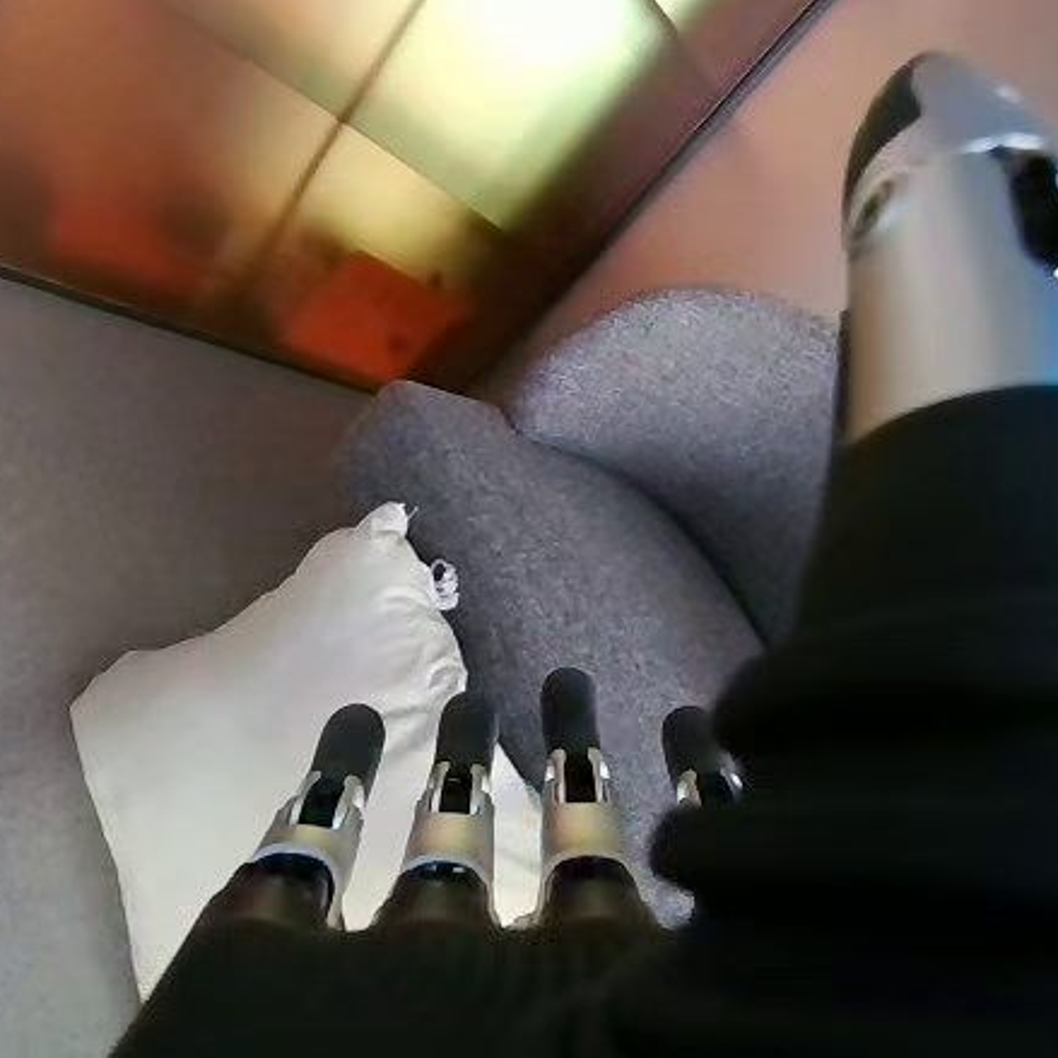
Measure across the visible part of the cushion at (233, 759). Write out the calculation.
Real size ~ 35.0 cm
Endpoints: (96, 803), (463, 686)
Size in pixels = sqrt((463 - 96)**2 + (803 - 686)**2) = 385 px
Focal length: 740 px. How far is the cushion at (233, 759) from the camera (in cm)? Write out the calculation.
Depth = focal length * real size / size in pixels = 740 * 35.0 / 385 = 67.3 cm
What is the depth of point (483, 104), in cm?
124.8
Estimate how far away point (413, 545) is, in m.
0.809
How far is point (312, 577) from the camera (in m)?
0.716
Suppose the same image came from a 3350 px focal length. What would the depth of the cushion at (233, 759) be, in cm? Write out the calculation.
Depth = focal length * real size / size in pixels = 3350 * 35.0 / 385 = 304.5 cm
